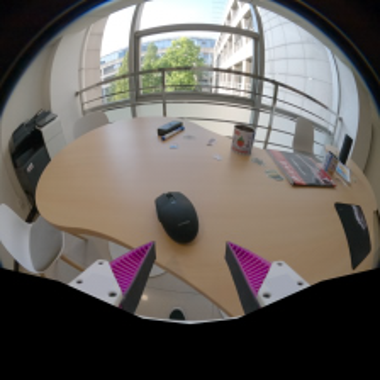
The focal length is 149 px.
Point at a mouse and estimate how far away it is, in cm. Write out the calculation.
Position in the image: (177, 214)
Endpoints: (163, 225), (194, 207)
Apparent size = √((194 - 163)² + (225 - 207)²) = 36 px
True size ≈ 5.8 cm
Depth = focal length × true size / apparent size = 149 × 5.8 / 36 = 24.0 cm
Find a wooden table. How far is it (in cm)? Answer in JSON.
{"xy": [102, 179], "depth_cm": 35.7}
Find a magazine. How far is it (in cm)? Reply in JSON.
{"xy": [301, 166], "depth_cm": 41.8}
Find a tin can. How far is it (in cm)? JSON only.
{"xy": [245, 139], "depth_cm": 42.1}
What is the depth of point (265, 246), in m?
0.221
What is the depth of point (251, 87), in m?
1.321
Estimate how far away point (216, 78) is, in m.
1.301
